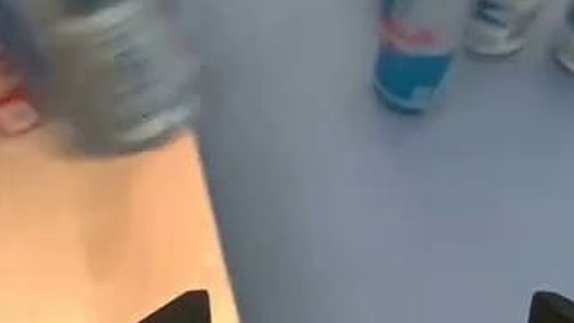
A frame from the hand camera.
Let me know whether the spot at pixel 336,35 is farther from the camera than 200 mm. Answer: Yes
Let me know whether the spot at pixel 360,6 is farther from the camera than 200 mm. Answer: Yes
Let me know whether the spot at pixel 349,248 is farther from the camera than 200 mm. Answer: Yes
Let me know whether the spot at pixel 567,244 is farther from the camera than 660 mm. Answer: No
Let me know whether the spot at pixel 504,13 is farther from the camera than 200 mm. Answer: Yes
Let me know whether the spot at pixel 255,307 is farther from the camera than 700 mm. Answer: No
